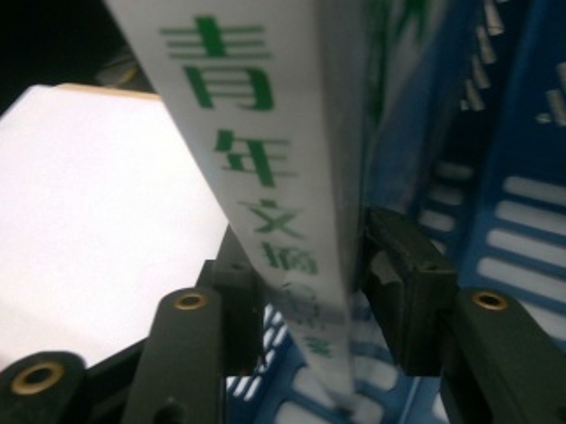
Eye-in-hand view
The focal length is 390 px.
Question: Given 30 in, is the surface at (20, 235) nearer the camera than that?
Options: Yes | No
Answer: Yes

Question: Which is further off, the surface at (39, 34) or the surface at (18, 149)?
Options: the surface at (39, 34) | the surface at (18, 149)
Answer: the surface at (39, 34)

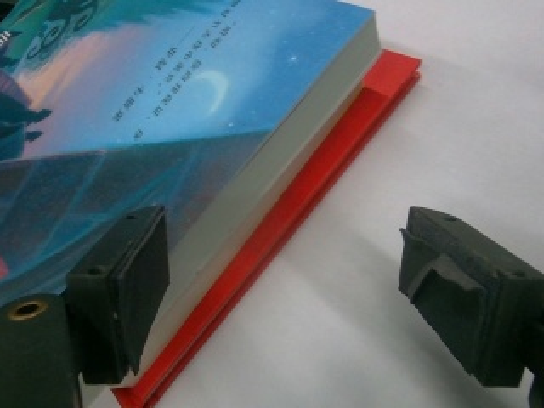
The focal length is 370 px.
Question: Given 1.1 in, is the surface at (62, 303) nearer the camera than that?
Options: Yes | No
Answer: No

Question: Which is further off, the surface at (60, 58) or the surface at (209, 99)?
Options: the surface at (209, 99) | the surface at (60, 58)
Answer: the surface at (60, 58)

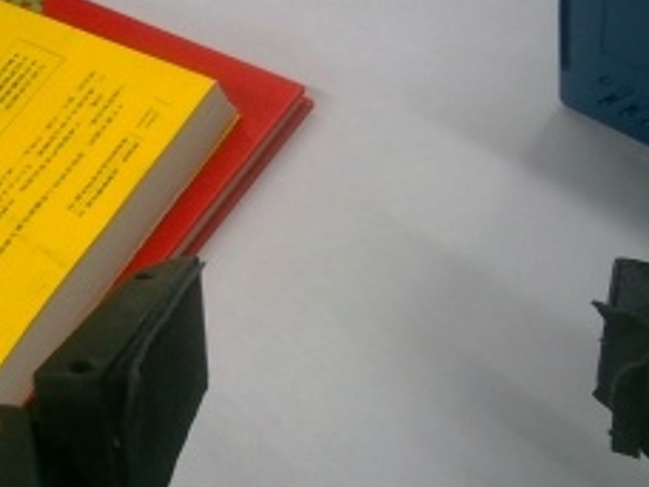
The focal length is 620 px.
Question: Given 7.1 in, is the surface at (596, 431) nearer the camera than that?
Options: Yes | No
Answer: Yes

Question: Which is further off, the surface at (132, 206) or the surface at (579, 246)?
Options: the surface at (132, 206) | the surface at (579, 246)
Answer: the surface at (132, 206)

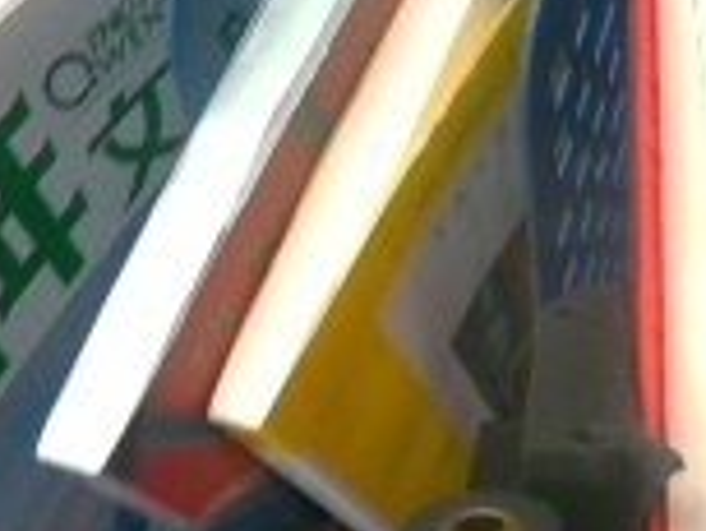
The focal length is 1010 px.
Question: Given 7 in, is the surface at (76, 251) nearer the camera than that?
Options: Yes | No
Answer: No

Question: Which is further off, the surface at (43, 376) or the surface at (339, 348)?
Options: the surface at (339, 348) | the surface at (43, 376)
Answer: the surface at (43, 376)

